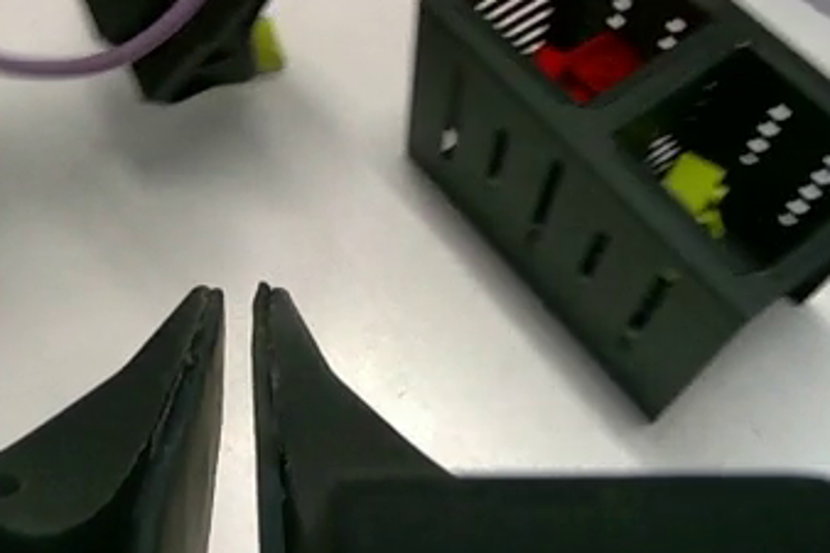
<question>Of left or right, which half of the picture lacks the lime green lego at <698, 178>?</question>
<answer>left</answer>
<question>If something struck the black box at <556, 163> on its right as seen in the photo, would the black box at <556, 163> move toward the middle or the edge of the frame?</question>
<answer>the middle</answer>
